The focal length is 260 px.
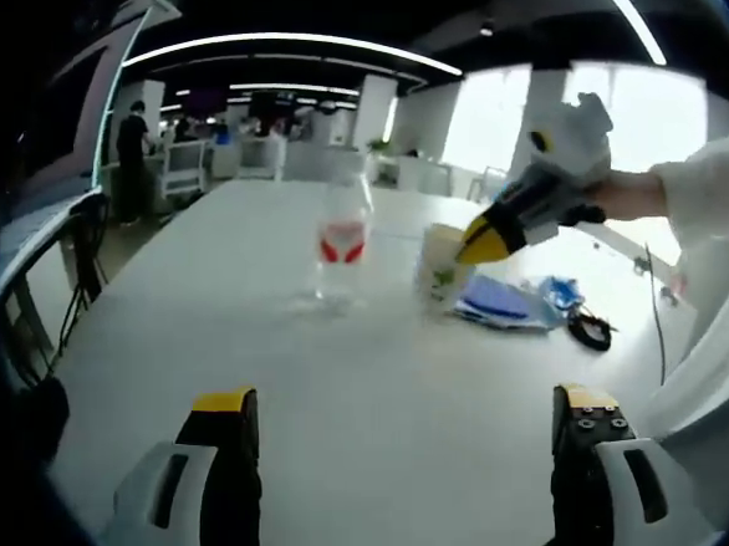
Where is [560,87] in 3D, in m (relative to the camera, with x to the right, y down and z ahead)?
(2.107, -2.156, 1.800)

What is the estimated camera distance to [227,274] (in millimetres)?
346

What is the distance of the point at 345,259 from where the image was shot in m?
0.274

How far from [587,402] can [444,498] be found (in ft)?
0.414

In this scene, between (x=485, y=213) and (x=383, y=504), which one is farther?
(x=485, y=213)

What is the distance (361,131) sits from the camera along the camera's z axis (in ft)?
16.857

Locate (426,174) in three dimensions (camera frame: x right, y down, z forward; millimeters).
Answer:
(409, -678, 1694)

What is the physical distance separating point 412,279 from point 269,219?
1.175 feet

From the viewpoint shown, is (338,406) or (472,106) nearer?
(338,406)

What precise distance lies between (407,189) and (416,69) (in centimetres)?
421.7

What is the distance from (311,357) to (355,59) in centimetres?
549.9

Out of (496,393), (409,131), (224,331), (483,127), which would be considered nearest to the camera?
(496,393)

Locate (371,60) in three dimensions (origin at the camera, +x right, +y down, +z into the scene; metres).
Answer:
(-0.027, -4.067, 3.862)

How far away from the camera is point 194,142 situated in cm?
197.2

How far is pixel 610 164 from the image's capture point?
0.140m

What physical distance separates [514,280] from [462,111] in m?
4.367

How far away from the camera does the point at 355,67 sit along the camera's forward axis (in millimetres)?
4217

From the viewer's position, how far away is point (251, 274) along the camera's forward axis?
0.355 metres

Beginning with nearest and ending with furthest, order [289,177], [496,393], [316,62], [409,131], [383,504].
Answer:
[383,504] < [496,393] < [289,177] < [316,62] < [409,131]

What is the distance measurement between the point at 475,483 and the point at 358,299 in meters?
0.252

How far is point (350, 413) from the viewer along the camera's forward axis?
0.190 meters

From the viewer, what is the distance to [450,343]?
28.0 cm

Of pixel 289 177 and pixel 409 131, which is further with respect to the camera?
pixel 409 131
